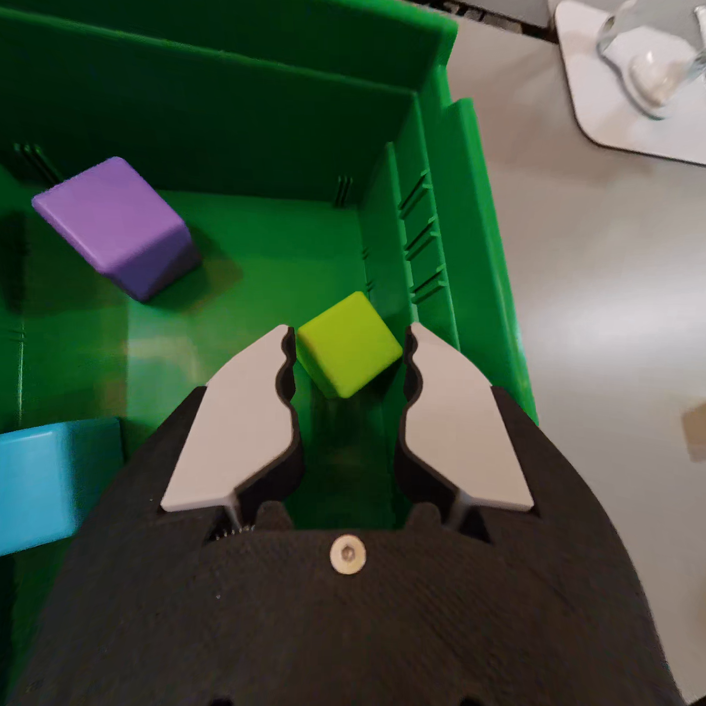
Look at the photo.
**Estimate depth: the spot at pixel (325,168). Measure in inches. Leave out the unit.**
6.8

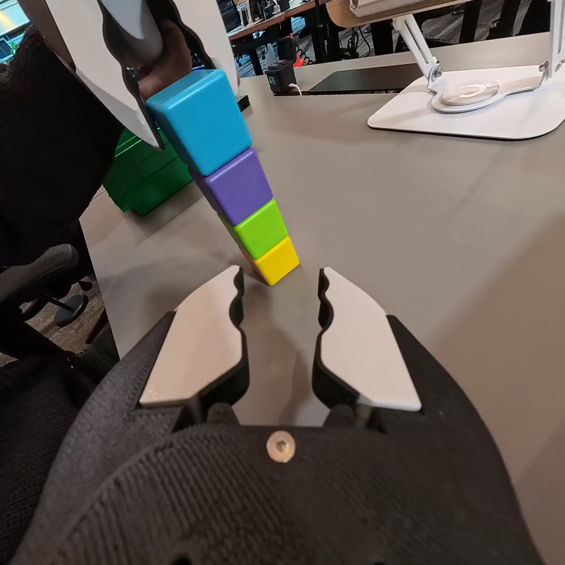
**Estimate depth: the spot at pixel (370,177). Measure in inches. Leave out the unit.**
11.9

